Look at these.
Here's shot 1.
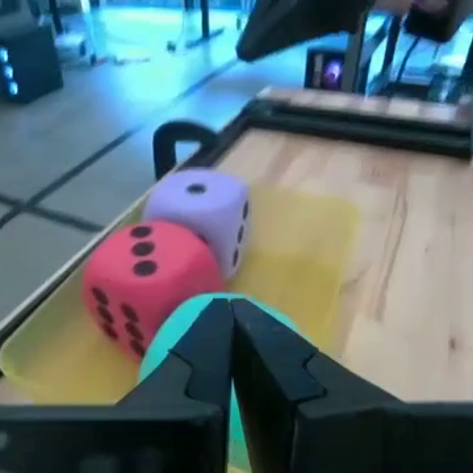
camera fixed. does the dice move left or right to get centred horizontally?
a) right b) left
a
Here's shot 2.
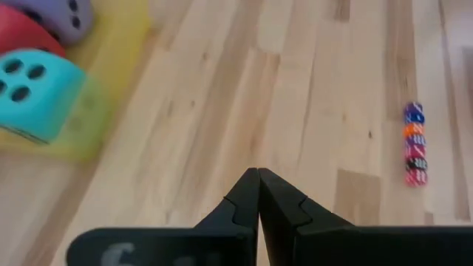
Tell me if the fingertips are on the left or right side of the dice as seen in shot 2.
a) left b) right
b
